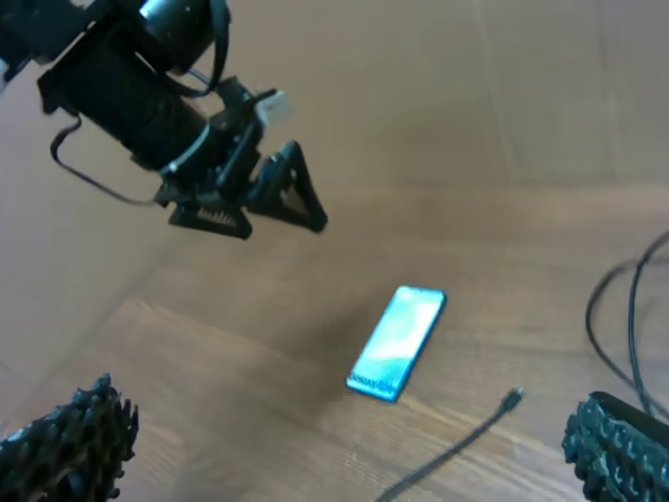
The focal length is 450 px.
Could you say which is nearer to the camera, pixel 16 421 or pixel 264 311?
pixel 264 311

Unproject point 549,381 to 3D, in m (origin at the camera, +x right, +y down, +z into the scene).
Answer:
(0.215, 0.130, 0.438)

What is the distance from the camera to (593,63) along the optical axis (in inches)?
19.52

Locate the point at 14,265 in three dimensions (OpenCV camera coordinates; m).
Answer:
(-0.569, 0.026, 0.837)

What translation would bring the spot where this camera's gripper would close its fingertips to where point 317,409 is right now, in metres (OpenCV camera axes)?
(-0.026, 0.157, 0.456)

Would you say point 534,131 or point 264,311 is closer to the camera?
point 534,131

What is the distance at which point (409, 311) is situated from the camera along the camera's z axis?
0.584m

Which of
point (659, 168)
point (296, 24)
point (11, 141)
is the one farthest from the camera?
point (11, 141)

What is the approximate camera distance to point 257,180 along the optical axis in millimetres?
350

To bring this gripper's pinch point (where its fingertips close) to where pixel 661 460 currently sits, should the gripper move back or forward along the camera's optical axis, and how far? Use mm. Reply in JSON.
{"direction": "back", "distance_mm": 27}

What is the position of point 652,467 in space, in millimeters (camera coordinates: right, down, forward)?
(52, 35, 70)

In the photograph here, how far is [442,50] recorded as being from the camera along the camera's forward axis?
59.1cm

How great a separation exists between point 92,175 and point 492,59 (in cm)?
75.6

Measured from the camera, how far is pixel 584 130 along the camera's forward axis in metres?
0.557

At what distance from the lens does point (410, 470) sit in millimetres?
444

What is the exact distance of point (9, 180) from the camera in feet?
2.639

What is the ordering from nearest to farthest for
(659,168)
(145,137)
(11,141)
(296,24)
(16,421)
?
(145,137), (659,168), (296,24), (11,141), (16,421)

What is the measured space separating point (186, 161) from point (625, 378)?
430mm

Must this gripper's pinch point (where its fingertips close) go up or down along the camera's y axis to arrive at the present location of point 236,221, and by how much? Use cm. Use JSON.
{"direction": "up", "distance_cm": 6.3}

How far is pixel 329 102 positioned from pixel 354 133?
0.221 feet

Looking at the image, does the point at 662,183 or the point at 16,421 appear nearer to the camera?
the point at 662,183

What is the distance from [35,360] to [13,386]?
55 mm

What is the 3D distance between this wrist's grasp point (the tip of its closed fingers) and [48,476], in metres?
0.055

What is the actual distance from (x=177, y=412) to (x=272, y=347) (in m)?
0.163

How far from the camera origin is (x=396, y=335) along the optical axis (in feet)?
1.856

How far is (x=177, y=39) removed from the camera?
305mm

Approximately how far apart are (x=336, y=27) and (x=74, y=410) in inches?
26.71
